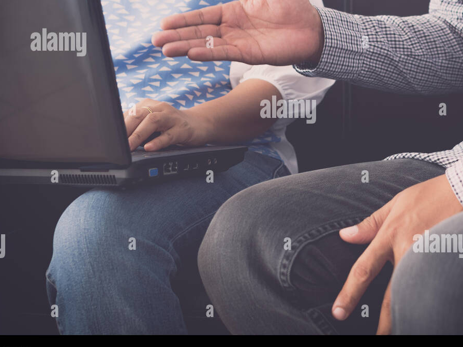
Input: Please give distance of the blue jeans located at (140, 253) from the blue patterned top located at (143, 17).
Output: 16.5in.
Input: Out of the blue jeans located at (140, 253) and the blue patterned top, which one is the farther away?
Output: The blue patterned top.
